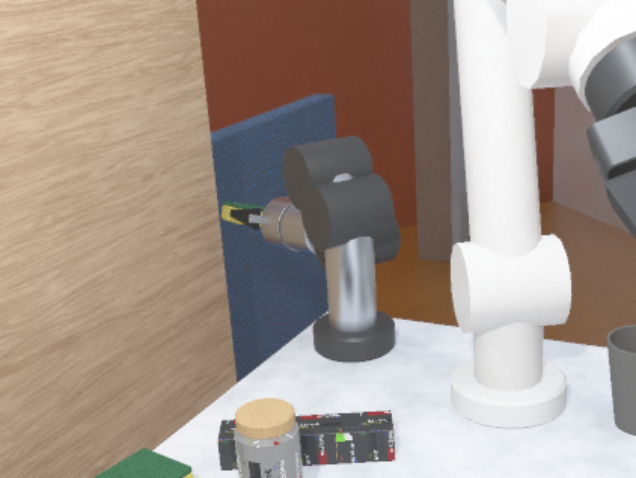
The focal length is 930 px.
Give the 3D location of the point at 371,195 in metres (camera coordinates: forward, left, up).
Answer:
(1.192, -0.068, 0.056)

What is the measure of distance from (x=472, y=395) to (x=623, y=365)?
168mm

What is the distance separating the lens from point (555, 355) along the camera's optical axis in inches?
47.70

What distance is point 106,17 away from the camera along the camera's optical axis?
47.54 inches

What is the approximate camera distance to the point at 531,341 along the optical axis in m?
1.038

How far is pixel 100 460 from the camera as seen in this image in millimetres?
1267

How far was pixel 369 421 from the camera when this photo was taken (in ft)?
3.284

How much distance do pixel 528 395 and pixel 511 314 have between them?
10.0cm

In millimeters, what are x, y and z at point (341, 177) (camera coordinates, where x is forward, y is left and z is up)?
(1208, -30, 80)

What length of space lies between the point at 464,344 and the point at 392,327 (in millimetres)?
102

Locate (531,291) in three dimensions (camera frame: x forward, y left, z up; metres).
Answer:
(1.004, -0.230, -0.057)

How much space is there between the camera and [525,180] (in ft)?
3.327

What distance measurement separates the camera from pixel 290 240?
137.7 cm

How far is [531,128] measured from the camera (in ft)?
3.355

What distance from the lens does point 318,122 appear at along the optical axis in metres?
2.141
